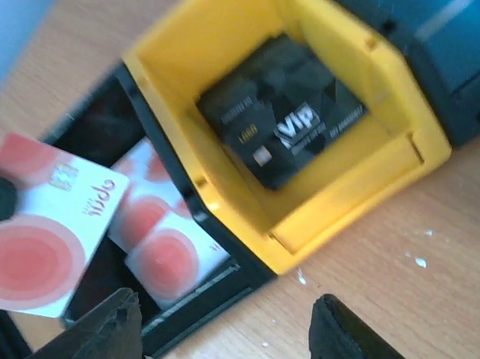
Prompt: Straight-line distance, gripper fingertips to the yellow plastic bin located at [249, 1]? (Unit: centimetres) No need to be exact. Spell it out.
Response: twenty-three centimetres

